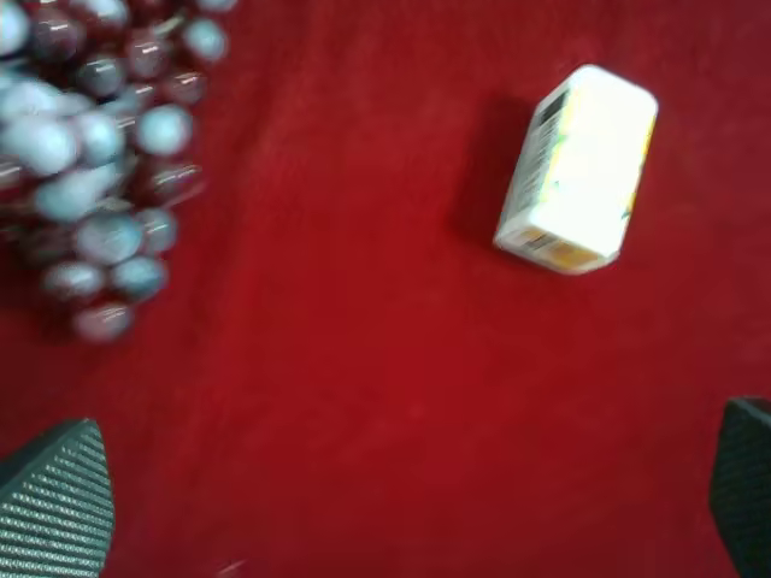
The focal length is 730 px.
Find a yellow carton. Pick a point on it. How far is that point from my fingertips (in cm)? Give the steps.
Where the fingertips would meet: pixel (411, 461), depth ≈ 12.0 cm
Yellow carton: pixel (584, 149), depth ≈ 31.3 cm
Ahead = object depth - fingertip depth = 31.3 - 12.0 = 19.3 cm
Right of the fingertips ≈ 7.9 cm
Down from the fingertips ≈ -8.8 cm
Distance = √(ahead² + right² + down²) = √(19.3² + 7.9² + (-8.8)²) = 22.6 cm
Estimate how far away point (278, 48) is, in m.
0.328
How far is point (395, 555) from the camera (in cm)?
30.6
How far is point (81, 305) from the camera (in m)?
0.253
